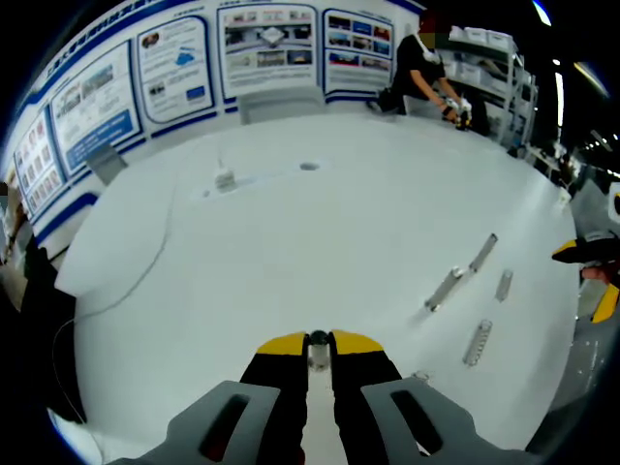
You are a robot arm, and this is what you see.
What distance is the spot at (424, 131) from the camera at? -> Around 74.3 cm.
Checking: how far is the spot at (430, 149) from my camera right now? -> I'd say 54.0 cm.
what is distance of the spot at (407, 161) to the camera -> That's 44.5 cm.
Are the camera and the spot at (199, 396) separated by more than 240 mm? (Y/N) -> N
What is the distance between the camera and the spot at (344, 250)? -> It's about 23.9 cm away.
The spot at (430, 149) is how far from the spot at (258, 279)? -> Somewhere around 63.5 cm.
